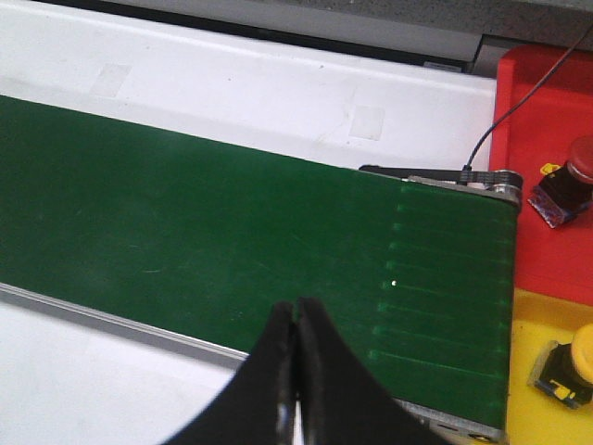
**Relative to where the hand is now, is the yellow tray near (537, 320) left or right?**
The answer is right.

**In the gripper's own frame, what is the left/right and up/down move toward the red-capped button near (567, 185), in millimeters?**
Go 203 millimeters to the right and 33 millimeters down.

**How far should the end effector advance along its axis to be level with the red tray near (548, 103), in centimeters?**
Around 36.3 centimeters forward.

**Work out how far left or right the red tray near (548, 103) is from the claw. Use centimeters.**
24.3 centimeters to the right, approximately.

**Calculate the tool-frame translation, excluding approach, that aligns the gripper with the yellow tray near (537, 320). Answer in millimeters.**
To center the yellow tray near (537, 320) on the tool axis, the gripper moves 177 millimeters to the right and 124 millimeters down.

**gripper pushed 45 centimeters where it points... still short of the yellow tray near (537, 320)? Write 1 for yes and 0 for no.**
0

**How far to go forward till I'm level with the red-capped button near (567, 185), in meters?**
Still 0.238 meters.

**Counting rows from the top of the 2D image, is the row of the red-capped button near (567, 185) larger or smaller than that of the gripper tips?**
The row number is smaller for the red-capped button near (567, 185).

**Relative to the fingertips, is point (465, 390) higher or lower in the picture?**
Point (465, 390) is lower in the picture.

